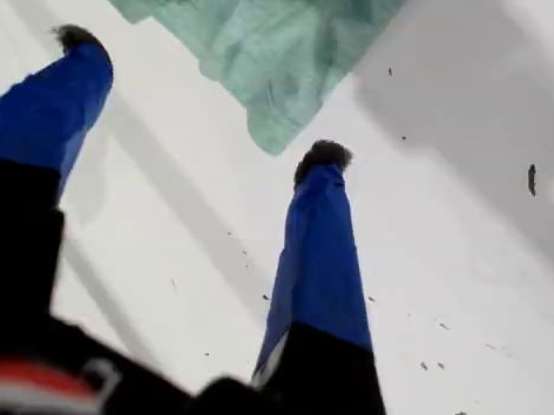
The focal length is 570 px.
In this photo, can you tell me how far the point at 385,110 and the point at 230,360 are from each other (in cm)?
20.1

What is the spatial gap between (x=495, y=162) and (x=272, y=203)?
0.116m

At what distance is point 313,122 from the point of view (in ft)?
0.812

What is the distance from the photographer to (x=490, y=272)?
21.8 centimetres

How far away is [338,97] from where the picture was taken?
0.234 m

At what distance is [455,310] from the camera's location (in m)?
0.235

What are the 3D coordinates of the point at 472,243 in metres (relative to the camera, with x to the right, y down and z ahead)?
(0.075, 0.014, 0.218)

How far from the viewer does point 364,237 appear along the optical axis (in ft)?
0.830

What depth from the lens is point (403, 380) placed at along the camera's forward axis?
0.880ft

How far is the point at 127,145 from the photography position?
1.132 ft

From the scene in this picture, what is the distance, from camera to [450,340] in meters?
0.242

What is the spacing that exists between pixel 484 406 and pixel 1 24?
366 mm

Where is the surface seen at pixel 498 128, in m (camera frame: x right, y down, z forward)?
(0.076, -0.027, 0.195)

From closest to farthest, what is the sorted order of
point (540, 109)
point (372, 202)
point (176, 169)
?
point (540, 109)
point (372, 202)
point (176, 169)

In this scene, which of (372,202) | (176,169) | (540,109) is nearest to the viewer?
(540,109)

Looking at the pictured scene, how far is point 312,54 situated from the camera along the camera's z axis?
8.78 inches

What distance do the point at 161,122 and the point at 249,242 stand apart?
8.2cm

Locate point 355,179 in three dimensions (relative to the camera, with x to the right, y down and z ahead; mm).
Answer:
(33, -12, 245)

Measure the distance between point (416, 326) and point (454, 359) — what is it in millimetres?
21

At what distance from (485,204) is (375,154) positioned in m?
0.049

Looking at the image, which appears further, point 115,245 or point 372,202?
point 115,245

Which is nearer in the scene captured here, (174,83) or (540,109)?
(540,109)

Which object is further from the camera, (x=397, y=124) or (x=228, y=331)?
(x=228, y=331)
